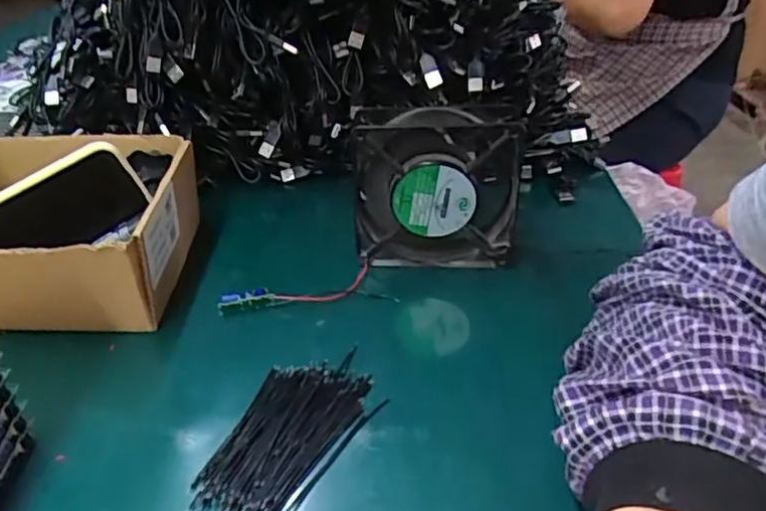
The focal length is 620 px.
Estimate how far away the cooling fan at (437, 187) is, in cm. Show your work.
Endpoints: (354, 186), (519, 186)
True size ≈ 12.6 cm
Size in the image = 519 - 354 = 165 px
Depth = focal length × true size / size in the image = 620 × 12.6 / 165 = 47.3 cm
